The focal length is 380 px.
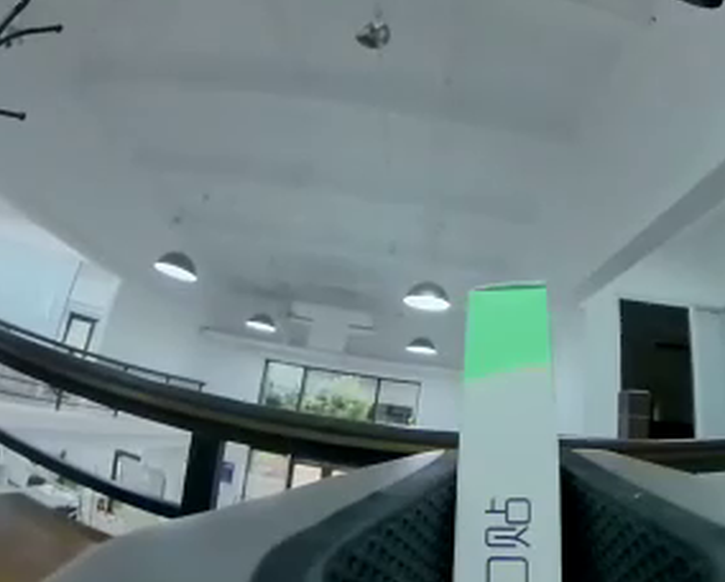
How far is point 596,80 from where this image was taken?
8.608ft

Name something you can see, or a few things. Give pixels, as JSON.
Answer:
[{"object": "railing", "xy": [24, 371]}, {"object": "package", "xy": [509, 534]}]

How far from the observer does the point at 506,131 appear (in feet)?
11.683

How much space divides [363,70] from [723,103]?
9.799ft

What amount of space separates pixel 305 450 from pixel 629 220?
2632 mm

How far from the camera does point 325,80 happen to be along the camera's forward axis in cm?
359.8

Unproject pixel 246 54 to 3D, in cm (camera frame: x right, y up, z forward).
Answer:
(-124.4, 220.8, 352.0)

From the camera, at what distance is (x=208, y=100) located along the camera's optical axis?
4.284m

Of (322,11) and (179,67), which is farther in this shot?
(179,67)

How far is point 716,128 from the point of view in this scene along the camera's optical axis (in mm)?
1330

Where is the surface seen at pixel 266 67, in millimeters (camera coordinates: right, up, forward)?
(-1053, 2140, 3631)

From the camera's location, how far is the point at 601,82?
2618mm

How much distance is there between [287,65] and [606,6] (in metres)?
2.882

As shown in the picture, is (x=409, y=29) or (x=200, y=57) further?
(x=200, y=57)

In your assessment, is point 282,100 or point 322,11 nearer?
point 322,11

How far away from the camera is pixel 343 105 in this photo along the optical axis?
387.9 centimetres

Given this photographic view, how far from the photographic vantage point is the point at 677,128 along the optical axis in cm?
167.6

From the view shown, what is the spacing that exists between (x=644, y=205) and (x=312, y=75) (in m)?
3.217
